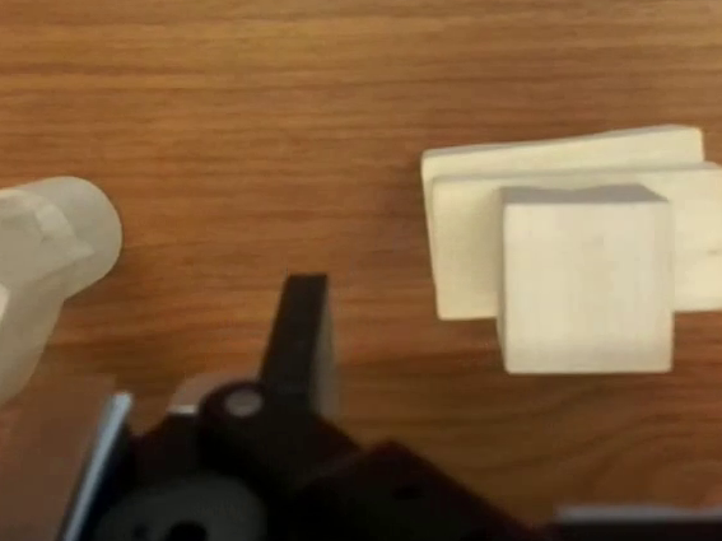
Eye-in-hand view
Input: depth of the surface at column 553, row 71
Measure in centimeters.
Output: about 23.2 centimeters
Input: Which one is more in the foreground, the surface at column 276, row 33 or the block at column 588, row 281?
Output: the block at column 588, row 281
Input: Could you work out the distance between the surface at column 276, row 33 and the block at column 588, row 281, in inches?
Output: about 4.2 inches
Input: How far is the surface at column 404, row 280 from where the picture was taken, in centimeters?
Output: about 24.8 centimeters
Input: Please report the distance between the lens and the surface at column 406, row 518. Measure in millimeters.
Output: about 89 millimeters
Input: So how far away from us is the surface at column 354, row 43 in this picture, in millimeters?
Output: about 236 millimeters
